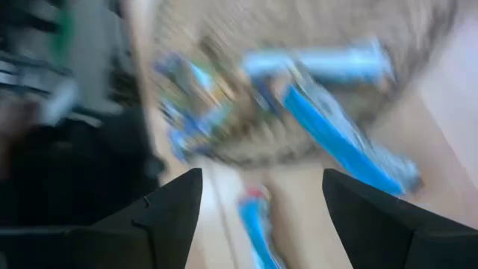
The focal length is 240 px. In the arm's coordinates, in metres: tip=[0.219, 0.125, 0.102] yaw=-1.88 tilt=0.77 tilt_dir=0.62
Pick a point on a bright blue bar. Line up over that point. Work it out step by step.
Bright blue bar: at (336, 134)
Spot straight below the gripper: (338, 165)
Offset right in the image ~ 0.002 m
Offset up in the image ~ 0.025 m
Image right, in the arm's axes = (cos(yaw), sin(yaw)) = (cos(-1.88), sin(-1.88)) = (-0.304, -0.953)
Image up, in the arm's axes = (-sin(yaw), cos(yaw)) = (0.953, -0.304)
Move = offset right * image right + offset up * image up = 0.002 * (-0.304, -0.953) + 0.025 * (0.953, -0.304) = (0.023, -0.010) m
Goal = tip + move = (0.219, 0.125) + (0.023, -0.010) = (0.242, 0.115) m
Length of the move = sqrt(0.023**2 + (-0.010)**2) = 0.025 m
Lined up already (within 0.02 m)? 0.025 >= 0.02, so no
